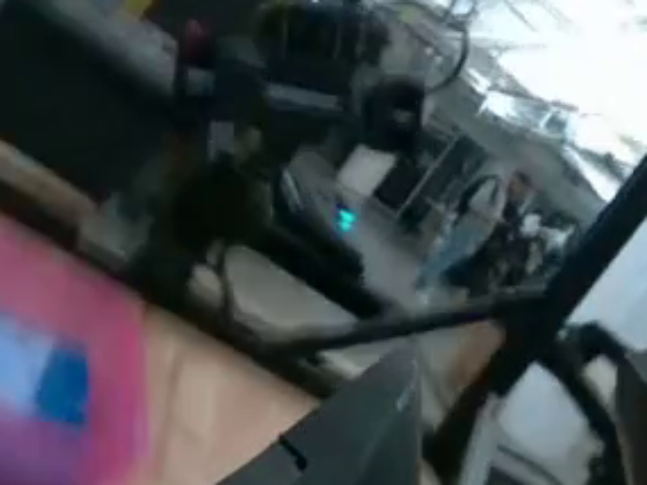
How far away does pixel column 162, row 245 sit from the point where this was shot? Give it in meters.
=> 0.72 m
How far away does pixel column 321, row 82 sit from the point where this was shot? Give it in meters.
=> 0.58 m
How far away does pixel column 480, row 406 sit from the point where this was shot? Give it in meters.
=> 0.76 m
How far away does pixel column 316, row 447 sit from the point where this was shot? Give it in meters.
=> 0.07 m
How far away does pixel column 278, row 288 sit from the point where this was shot? Give it in meters.
=> 0.80 m
How far away does pixel column 114, row 84 sit from the point where this was shot? Give it in meters.
=> 0.89 m
